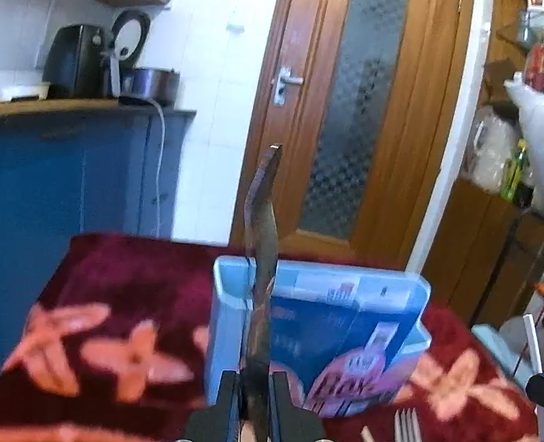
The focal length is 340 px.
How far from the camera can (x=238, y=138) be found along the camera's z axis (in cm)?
153.9

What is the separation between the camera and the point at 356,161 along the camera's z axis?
1.50 metres

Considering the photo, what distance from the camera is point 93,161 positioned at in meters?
0.85

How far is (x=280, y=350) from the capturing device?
0.714 ft

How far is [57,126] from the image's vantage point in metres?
0.66

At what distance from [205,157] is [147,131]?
444 millimetres

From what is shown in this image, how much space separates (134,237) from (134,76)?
1010mm

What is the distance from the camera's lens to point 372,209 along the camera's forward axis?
1549mm

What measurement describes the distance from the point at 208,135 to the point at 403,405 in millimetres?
1450

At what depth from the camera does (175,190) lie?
160.4cm

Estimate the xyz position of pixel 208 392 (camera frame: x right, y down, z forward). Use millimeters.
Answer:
(-52, 139, 252)

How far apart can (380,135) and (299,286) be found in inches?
52.78

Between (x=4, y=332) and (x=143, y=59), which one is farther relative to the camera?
(x=143, y=59)

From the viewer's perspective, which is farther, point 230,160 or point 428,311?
point 230,160

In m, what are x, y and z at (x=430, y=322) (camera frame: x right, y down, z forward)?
(0.235, 0.139, 0.449)

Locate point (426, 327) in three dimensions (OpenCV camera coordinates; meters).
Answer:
(0.223, 0.141, 0.436)

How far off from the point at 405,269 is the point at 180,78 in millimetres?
1411

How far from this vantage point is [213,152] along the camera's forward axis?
1.56m

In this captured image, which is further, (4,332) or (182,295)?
(4,332)

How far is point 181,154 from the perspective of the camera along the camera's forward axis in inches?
61.25

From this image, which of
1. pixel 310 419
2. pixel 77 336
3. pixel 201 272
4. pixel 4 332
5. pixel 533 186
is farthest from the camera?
pixel 533 186

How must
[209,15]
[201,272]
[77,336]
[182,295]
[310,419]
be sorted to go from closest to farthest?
[310,419] < [77,336] < [182,295] < [201,272] < [209,15]

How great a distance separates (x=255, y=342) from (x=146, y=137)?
1181mm
